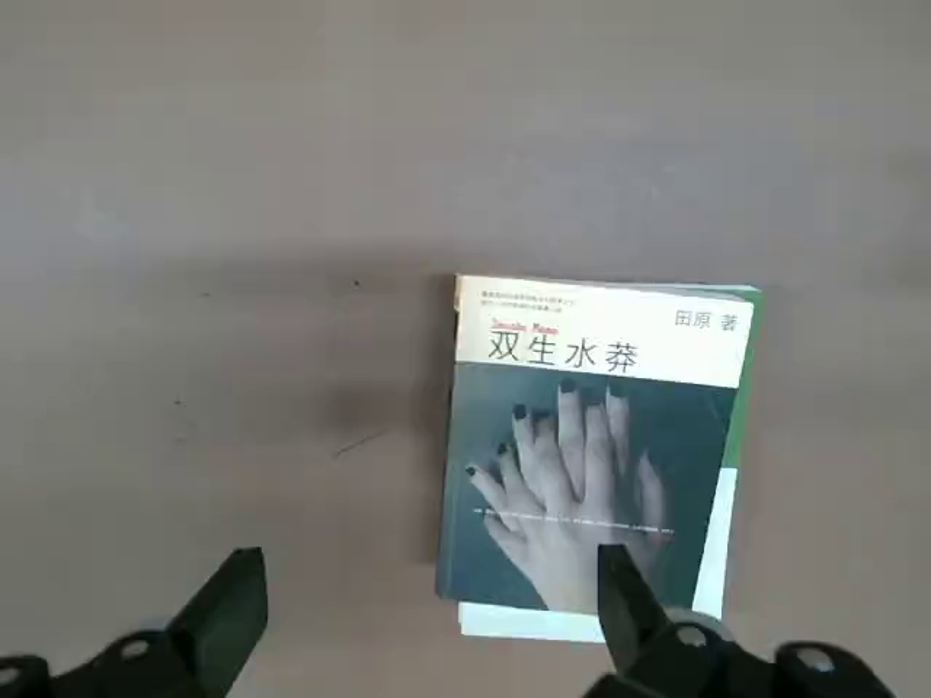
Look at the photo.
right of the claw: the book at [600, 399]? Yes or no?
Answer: yes
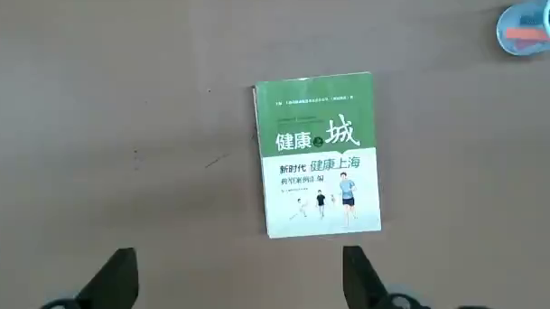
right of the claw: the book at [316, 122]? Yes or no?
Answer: yes
